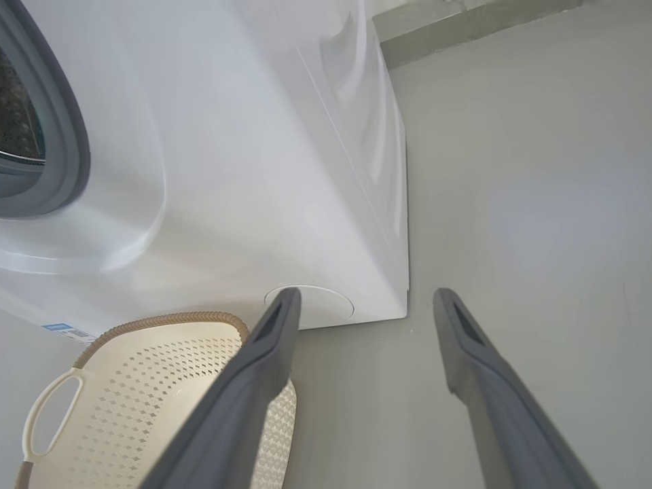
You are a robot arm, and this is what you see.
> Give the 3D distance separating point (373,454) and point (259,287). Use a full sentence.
A string stretched from point (373,454) to point (259,287) would measure 20.8 centimetres.
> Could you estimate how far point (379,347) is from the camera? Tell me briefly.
Looking through the camera, point (379,347) is about 40.3 centimetres away.
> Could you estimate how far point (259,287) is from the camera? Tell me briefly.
The depth of point (259,287) is 36.7 centimetres.
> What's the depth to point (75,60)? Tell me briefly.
The camera sees point (75,60) at a depth of 20.3 centimetres.
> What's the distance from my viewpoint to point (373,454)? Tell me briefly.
Point (373,454) lies at roughly 33.3 centimetres from the camera.
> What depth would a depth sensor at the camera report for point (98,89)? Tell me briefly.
Measured from the camera, point (98,89) is 21.7 centimetres away.
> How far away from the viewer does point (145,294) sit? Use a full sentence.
The distance from the camera to point (145,294) comes out to 41.2 centimetres.
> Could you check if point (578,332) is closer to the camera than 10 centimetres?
No
